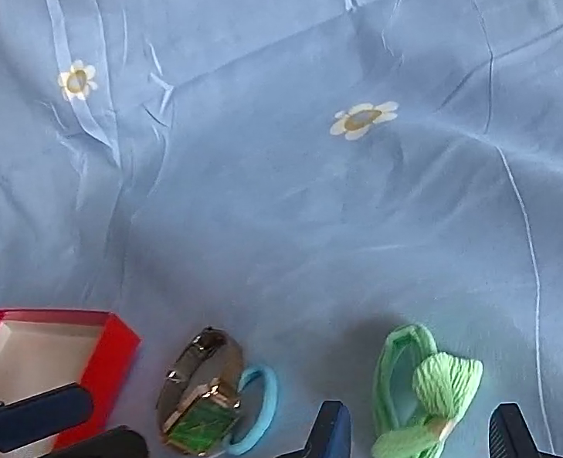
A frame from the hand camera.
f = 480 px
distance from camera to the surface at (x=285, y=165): 31 cm
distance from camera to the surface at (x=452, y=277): 17 cm
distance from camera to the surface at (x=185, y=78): 43 cm
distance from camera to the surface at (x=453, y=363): 13 cm
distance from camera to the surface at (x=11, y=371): 34 cm
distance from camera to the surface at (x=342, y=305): 19 cm
